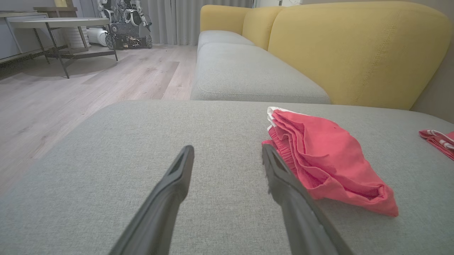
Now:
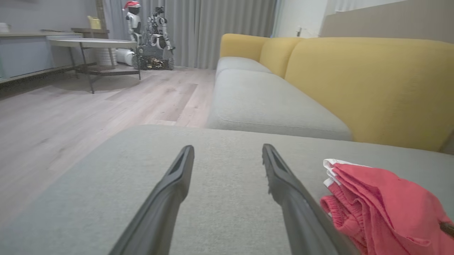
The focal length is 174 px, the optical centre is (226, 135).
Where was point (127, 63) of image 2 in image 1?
[101, 44]
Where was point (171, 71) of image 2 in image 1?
[150, 49]
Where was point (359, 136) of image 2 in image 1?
[337, 100]
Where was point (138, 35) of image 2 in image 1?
[109, 12]
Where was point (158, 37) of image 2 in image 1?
[131, 12]
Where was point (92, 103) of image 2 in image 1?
[68, 88]
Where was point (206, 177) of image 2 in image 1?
[190, 139]
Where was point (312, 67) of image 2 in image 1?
[293, 36]
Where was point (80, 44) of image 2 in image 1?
[46, 24]
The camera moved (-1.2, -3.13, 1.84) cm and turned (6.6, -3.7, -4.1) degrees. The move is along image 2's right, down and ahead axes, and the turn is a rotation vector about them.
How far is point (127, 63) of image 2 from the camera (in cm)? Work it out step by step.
In image 1: (101, 44)
Lens distortion: small
Corrected for the turn = (101, 44) rotated by (-6.6, 3.7, 4.1) degrees = (129, 64)
Parallax in x = 129 - 127 = 2 px, too small to triangulate
Depth by eye ~ 293.8 cm
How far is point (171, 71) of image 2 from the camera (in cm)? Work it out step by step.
In image 1: (150, 49)
Lens distortion: small
Corrected for the turn = (150, 49) rotated by (-6.6, 3.7, 4.1) degrees = (171, 70)
Parallax in y = 70 - 71 = -1 px, too small to triangulate
Depth by eye ~ 298.8 cm
